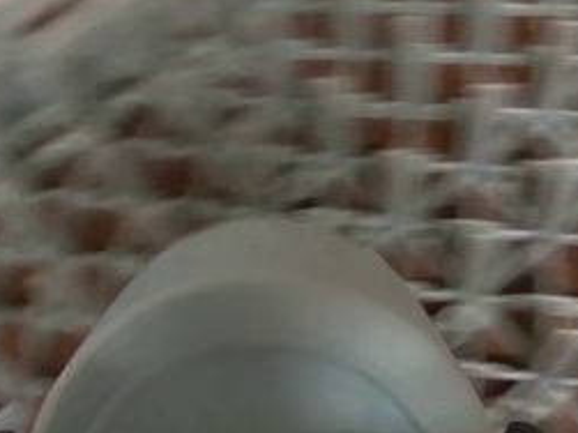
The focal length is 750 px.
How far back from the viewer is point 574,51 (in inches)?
17.00

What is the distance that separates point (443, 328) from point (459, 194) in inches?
2.95

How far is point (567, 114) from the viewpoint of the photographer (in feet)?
1.368

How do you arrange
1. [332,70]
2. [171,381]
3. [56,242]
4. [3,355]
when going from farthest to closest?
[332,70] → [56,242] → [3,355] → [171,381]

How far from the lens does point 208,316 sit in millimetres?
82

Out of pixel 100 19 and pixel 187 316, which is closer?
pixel 187 316

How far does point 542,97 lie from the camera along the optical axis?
423 mm

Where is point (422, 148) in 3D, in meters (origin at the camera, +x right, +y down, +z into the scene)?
(0.073, -0.038, 0.422)

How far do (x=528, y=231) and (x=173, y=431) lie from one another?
34.1 cm

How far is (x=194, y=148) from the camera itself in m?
0.440

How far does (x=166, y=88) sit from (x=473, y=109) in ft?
0.599

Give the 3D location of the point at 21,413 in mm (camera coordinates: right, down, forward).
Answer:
(-141, 104, 384)

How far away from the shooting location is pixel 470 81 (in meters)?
0.438

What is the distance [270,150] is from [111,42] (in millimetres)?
123

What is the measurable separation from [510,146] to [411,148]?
53 mm

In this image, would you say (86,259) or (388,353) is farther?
(86,259)

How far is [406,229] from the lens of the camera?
40.1 cm

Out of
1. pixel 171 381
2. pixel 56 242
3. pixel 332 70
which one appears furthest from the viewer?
pixel 332 70

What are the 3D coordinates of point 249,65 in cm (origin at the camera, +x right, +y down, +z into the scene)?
(-2.5, -9.3, 46.3)

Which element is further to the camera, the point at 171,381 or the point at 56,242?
the point at 56,242

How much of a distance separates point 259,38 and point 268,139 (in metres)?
0.076

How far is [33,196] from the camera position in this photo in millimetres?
439

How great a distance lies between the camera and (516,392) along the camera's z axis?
35.9cm
